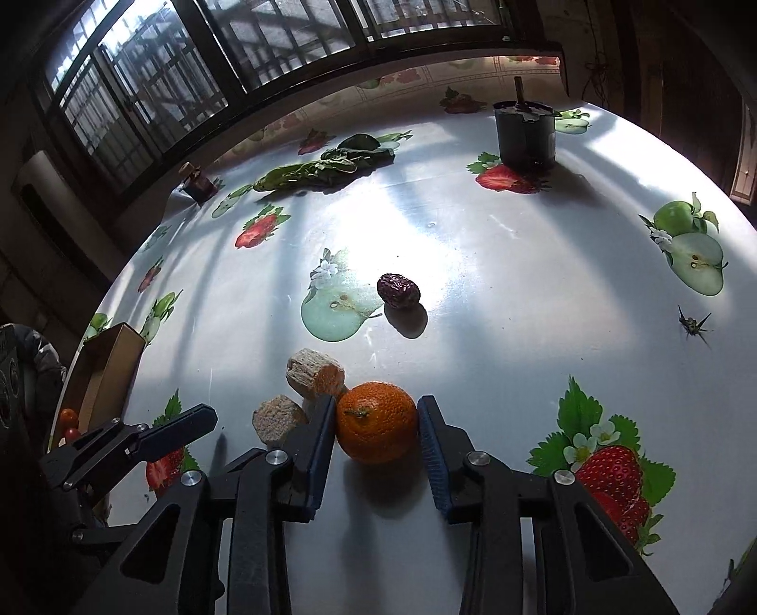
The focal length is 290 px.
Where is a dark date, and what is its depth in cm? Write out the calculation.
Pixel: (400, 293)
Edge pixels: (390, 306), (405, 277)
Span in the image = √((405 - 390)² + (306 - 277)²) = 33 px
Physical span ≈ 1.8 cm
Distance from the camera = focal length × physical span / span in the image = 290 × 1.8 / 33 = 15.8 cm
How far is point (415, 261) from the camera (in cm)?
18.5
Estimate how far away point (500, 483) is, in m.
0.07
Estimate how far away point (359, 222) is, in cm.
23.3
